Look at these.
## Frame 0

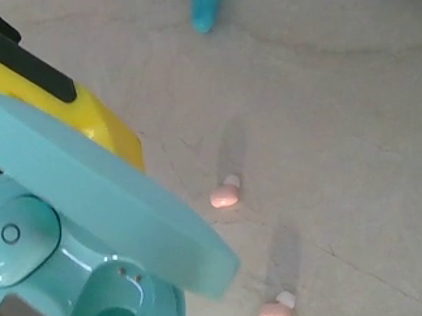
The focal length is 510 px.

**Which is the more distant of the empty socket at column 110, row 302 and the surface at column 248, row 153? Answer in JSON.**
{"estimate": "surface at column 248, row 153"}

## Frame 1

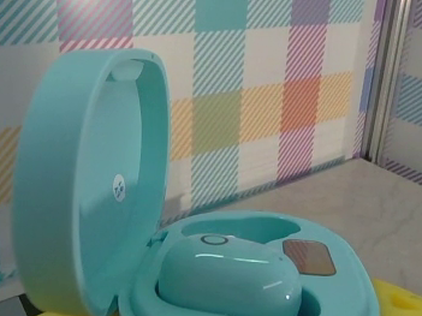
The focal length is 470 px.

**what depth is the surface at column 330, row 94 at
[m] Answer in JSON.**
{"estimate_m": 0.826}

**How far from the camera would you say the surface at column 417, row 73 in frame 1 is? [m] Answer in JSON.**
{"estimate_m": 0.839}

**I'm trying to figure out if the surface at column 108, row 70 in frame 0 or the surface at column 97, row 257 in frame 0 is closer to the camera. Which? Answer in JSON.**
{"estimate": "surface at column 97, row 257 in frame 0"}

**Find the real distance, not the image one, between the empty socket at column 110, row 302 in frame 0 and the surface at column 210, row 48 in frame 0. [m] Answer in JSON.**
{"estimate_m": 0.363}

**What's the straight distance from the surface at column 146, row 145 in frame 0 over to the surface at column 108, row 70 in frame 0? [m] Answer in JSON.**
{"estimate_m": 0.094}

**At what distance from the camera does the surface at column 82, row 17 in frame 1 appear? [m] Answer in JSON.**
{"estimate_m": 0.519}

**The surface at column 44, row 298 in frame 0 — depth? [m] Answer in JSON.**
{"estimate_m": 0.106}

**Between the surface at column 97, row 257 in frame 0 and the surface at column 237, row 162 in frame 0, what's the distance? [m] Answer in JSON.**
{"estimate_m": 0.295}

